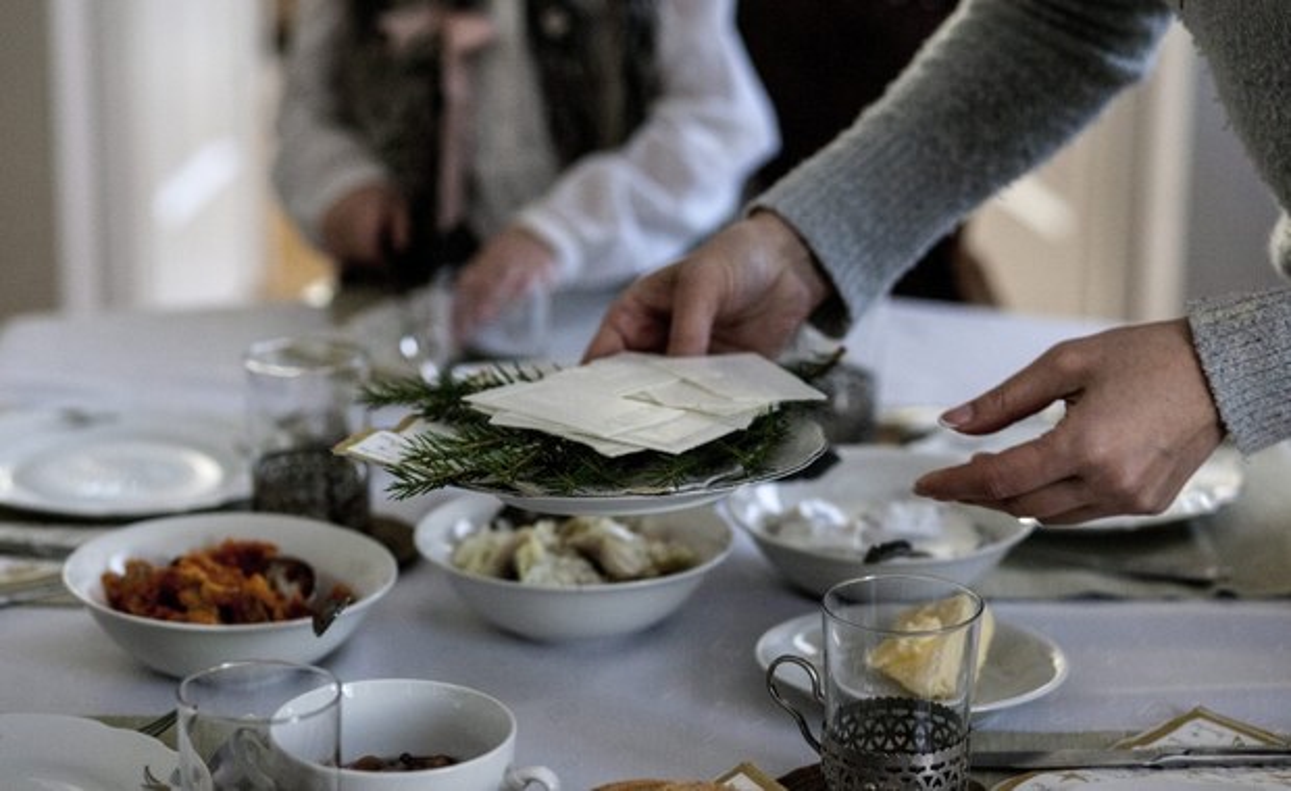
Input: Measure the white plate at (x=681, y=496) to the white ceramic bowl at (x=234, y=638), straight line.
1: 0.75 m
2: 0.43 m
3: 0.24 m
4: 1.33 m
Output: 3
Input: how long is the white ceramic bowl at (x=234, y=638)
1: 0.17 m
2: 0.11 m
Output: 1
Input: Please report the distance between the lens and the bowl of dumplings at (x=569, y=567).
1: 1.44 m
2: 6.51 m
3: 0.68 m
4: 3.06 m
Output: 1
